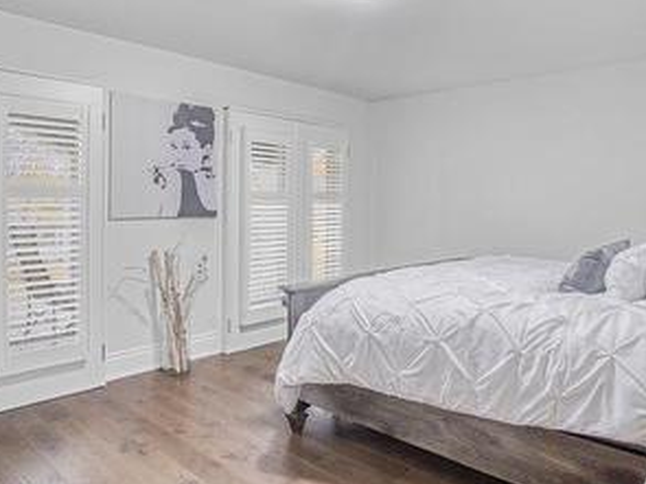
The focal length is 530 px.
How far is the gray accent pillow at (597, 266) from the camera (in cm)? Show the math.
Opposite edges: (559, 288), (629, 240)
Physical size ≈ 43.5 cm
Size in pixels = √((629 - 559)² + (288 - 240)²) = 85 px
Distance = focal length × physical size / size in pixels = 530 × 43.5 / 85 = 271.2 cm
